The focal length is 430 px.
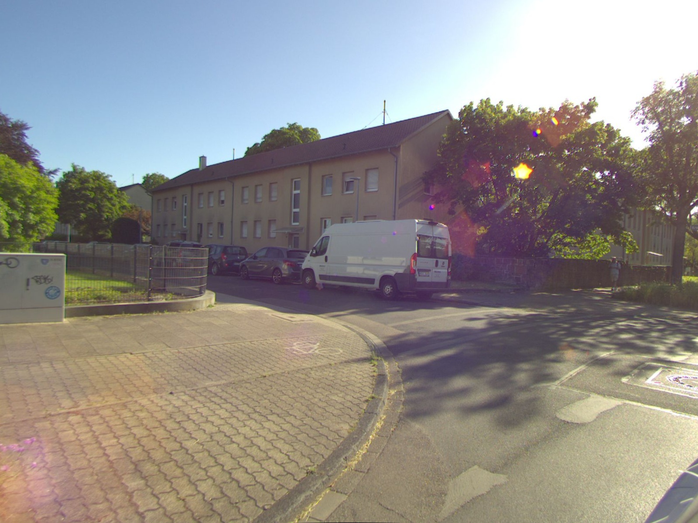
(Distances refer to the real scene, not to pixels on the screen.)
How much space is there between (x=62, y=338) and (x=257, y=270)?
43.1ft

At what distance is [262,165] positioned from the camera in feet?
113

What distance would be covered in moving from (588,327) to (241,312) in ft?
23.3

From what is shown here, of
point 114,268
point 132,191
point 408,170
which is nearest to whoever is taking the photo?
point 114,268

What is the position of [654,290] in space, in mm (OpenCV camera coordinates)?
(11740, 1067, 16633)

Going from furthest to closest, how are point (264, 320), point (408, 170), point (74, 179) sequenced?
point (74, 179) → point (408, 170) → point (264, 320)

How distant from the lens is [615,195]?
2121 centimetres

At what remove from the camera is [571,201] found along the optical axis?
19284mm

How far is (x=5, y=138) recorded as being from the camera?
35809mm

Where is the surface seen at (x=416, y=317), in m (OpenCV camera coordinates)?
(1.51, 1.22, 9.72)

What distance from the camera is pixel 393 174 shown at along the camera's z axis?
24.7 metres

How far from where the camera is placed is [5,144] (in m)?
36.2

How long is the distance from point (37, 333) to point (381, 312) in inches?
266

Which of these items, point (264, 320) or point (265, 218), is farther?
point (265, 218)

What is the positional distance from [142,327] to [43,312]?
1.55m

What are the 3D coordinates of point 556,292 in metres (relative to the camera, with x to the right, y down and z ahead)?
(8.46, 1.22, 17.61)

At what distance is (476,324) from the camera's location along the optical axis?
883 cm

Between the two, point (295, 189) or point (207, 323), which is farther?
point (295, 189)

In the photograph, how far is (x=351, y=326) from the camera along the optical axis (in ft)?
28.4

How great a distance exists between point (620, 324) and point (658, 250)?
4031 centimetres

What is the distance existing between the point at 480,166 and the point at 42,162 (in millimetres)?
39002

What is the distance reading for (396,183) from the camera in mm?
24417
